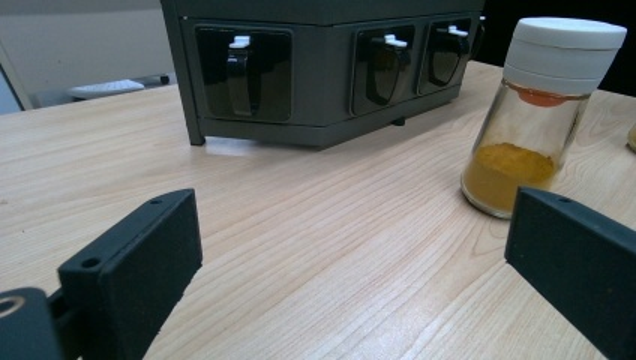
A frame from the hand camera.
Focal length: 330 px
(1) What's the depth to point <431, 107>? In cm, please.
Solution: It's 42.2 cm away.
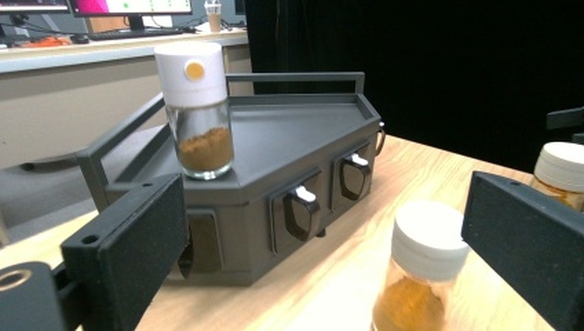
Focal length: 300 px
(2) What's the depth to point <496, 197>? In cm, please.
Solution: It's 8.5 cm away.
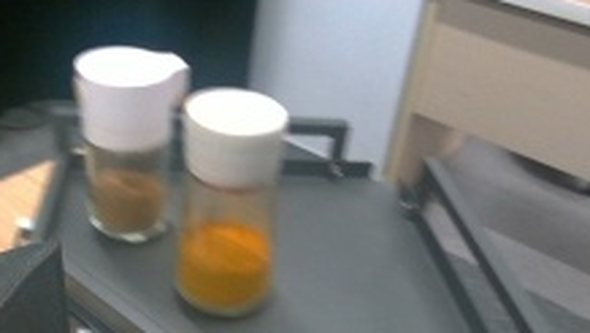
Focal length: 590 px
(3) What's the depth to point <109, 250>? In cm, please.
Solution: It's 40.8 cm away.
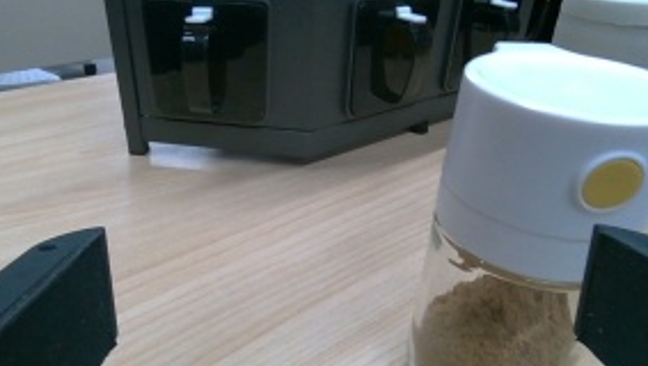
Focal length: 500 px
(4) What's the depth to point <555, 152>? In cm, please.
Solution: It's 13.0 cm away.
